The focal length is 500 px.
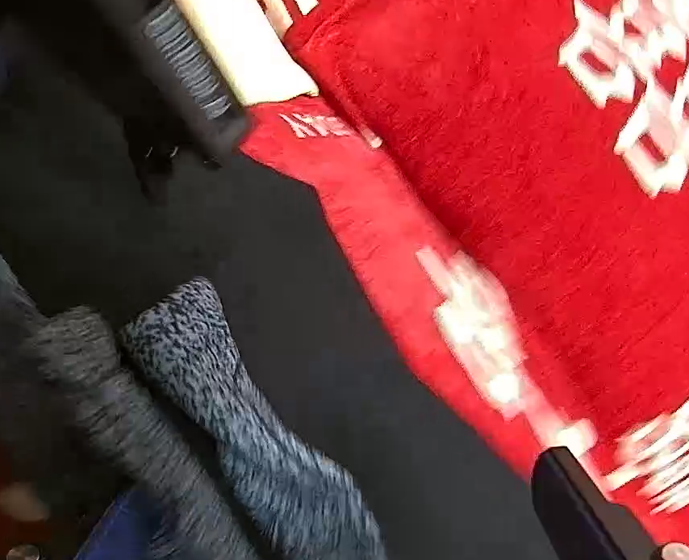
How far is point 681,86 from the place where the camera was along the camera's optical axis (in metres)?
0.438

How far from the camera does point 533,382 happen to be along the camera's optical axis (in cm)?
49.3

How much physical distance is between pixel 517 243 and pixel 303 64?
315 millimetres

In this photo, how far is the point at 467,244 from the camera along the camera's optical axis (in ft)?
1.791

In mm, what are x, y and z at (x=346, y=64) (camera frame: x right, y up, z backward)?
(2, 245, -532)

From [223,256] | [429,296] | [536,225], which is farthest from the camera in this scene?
[536,225]

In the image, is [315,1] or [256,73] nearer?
[256,73]

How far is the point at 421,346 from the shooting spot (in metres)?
0.346

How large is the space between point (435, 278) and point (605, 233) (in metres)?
0.206

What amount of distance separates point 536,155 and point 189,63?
1.427 feet

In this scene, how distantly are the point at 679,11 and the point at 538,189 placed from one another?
29.7cm

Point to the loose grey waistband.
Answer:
(280, 478)

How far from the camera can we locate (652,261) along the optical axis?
18.65 inches

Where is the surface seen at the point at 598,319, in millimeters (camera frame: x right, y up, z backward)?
(278, -39, -498)

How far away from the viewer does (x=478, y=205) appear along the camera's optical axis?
1.711 feet

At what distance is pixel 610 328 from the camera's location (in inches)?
19.54

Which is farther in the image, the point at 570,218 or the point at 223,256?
the point at 570,218

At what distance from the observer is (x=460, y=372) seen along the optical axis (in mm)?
369
